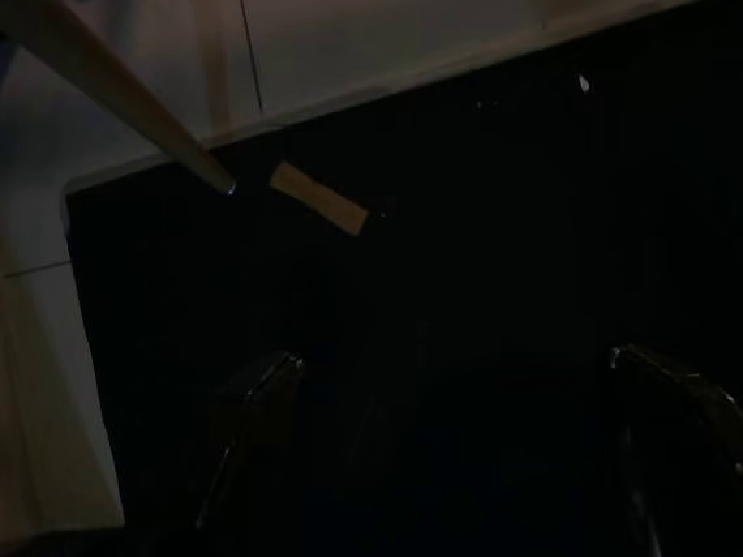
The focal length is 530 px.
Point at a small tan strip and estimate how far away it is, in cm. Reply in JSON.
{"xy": [346, 214], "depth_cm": 70.3}
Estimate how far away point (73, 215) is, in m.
0.80
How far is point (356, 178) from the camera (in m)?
0.70
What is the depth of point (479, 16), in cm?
64.9
